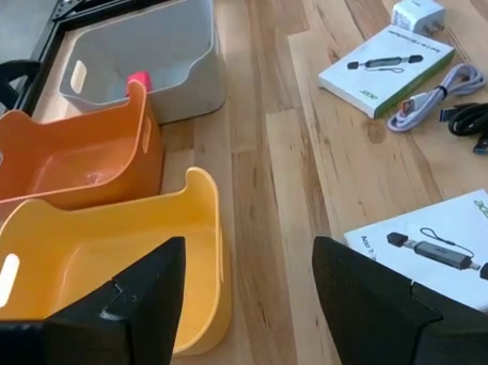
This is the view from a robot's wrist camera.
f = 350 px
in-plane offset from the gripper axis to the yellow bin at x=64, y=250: Left by 176 mm, down by 119 mm.
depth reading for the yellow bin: 354 mm.
